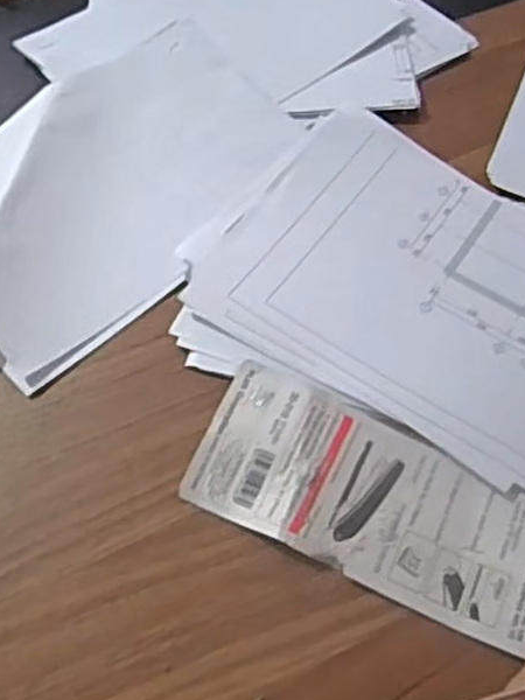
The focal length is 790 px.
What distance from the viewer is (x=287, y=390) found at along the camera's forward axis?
381 mm

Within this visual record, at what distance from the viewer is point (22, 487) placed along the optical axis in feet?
1.253

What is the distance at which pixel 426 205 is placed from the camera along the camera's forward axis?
44.0 centimetres

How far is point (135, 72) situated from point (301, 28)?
116 millimetres

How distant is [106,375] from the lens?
15.97 inches

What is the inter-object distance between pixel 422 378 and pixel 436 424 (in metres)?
0.024

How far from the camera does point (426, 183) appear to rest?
1.473 feet

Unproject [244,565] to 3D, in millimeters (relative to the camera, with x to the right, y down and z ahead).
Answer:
(-6, 90, 356)

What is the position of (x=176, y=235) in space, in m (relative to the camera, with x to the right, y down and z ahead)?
(-0.045, -0.064, 0.437)

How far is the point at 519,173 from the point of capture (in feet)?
1.488

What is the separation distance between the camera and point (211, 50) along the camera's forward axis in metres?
0.497

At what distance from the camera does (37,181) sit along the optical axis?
17.53 inches

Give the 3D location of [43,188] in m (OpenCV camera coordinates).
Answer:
(-0.117, -0.090, 0.444)

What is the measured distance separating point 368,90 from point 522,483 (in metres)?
0.263

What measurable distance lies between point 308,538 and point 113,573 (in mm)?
84

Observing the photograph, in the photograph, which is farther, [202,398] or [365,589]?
[202,398]

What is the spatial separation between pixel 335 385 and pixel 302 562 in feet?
0.269

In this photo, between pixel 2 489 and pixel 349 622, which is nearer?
pixel 349 622

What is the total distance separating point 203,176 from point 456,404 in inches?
7.68

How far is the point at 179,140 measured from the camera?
1.535 ft

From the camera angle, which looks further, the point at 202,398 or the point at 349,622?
the point at 202,398

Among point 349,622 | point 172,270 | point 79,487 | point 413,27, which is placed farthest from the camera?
point 413,27

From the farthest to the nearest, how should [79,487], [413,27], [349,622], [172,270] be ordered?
[413,27]
[172,270]
[79,487]
[349,622]
